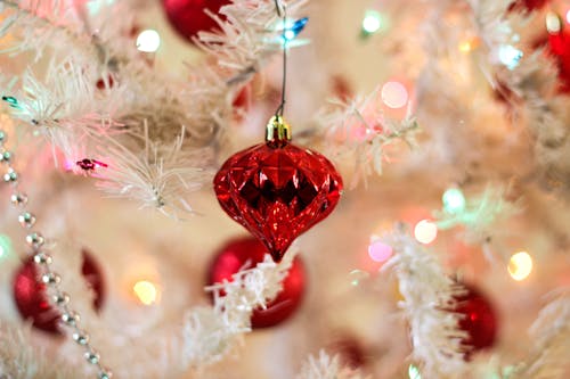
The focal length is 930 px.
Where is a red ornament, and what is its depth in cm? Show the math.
Pixel: (277, 189)
Endpoints: (214, 187), (340, 191)
Size in pixels = sqrt((340 - 214)**2 + (191 - 187)**2) = 126 px
Actual size ~ 5.9 cm
Distance = focal length * actual size / size in pixels = 930 * 5.9 / 126 = 43.5 cm
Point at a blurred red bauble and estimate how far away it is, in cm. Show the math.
Pixel: (252, 258)
Endpoints: (221, 248), (295, 310)
Size in pixels = sqrt((295 - 221)**2 + (310 - 248)**2) = 97 px
Actual size ~ 6.1 cm
Distance = focal length * actual size / size in pixels = 930 * 6.1 / 97 = 58.5 cm
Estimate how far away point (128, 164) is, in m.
0.442
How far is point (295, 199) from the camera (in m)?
0.432
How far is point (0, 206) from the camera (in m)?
0.669
